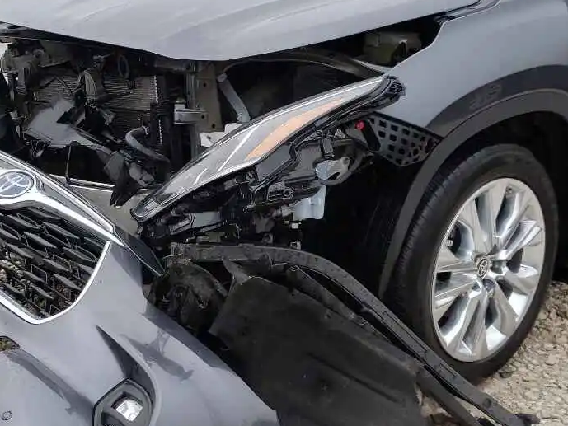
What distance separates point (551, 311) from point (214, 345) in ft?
6.47

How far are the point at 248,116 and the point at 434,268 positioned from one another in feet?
2.39

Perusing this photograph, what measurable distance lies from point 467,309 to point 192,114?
1095 millimetres

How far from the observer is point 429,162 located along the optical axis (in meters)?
2.93

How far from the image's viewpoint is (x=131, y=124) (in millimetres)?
3431

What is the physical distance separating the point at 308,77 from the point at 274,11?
0.27 meters

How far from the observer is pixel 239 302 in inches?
100

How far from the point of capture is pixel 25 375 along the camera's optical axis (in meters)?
2.44

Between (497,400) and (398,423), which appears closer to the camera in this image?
(398,423)

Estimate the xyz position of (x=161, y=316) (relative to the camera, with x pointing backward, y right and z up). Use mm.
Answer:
(-2540, -309, -260)

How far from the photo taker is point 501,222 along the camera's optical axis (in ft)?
11.0

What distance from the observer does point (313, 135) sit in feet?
8.79

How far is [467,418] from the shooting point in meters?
3.07

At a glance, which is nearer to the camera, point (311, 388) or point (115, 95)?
point (311, 388)

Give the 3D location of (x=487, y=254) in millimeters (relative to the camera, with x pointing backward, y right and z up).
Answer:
(-3292, 661, -132)

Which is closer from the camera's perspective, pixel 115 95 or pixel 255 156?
pixel 255 156

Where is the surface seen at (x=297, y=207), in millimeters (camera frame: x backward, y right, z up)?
(-2767, 36, 17)

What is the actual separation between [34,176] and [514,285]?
163cm

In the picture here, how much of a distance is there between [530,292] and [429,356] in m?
0.79

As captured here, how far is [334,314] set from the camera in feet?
8.81

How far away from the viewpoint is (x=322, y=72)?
3.12 m
